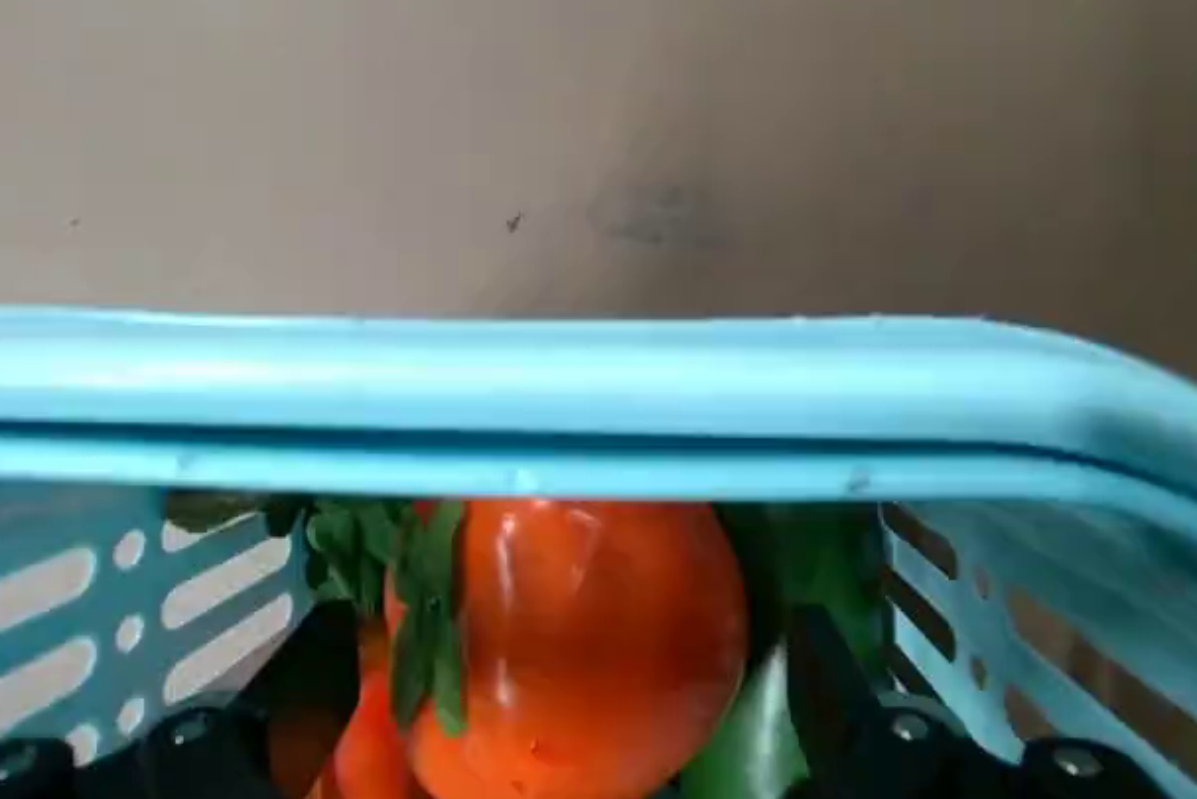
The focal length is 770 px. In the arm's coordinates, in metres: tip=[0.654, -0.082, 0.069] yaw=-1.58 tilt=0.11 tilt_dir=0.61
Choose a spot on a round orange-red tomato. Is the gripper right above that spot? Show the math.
Round orange-red tomato: pixel (570, 644)
Where the gripper would land: (578, 614)
Error right in the image ≈ 0.001 m
Error up in the image ≈ 0.001 m
Image right, in the arm's axes = (cos(yaw), sin(yaw)) = (cos(-1.58), sin(-1.58)) = (-0.009, -1.000)
Image up, in the arm's axes = (-sin(yaw), cos(yaw)) = (1.000, -0.009)
Move = error right × image right + error up × image up = 0.001 × (-0.009, -1.000) + 0.001 × (1.000, -0.009) = (0.001, -0.001) m
Target = tip + move = (0.654, -0.082) + (0.001, -0.001) = (0.655, -0.083) m
Distance to move = √(0.001² + (-0.001)²) = 0.001 m
Lined up (within 0.02 m)? 0.001 < 0.02, so yes
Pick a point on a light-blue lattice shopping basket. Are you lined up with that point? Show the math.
Light-blue lattice shopping basket: pixel (578, 401)
Where the gripper would land: (578, 614)
Error right in the image ≈ 0.012 m
Error up in the image ≈ 0.052 m
Image right, in the arm's axes = (cos(yaw), sin(yaw)) = (cos(-1.58), sin(-1.58)) = (-0.009, -1.000)
Image up, in the arm's axes = (-sin(yaw), cos(yaw)) = (1.000, -0.009)
Move = error right × image right + error up × image up = 0.012 × (-0.009, -1.000) + 0.052 × (1.000, -0.009) = (0.052, -0.012) m
Target = tip + move = (0.654, -0.082) + (0.052, -0.012) = (0.706, -0.094) m
Distance to move = √(0.052² + (-0.012)²) = 0.053 m
Lined up (within 0.02 m)? 0.053 ≥ 0.02, so no
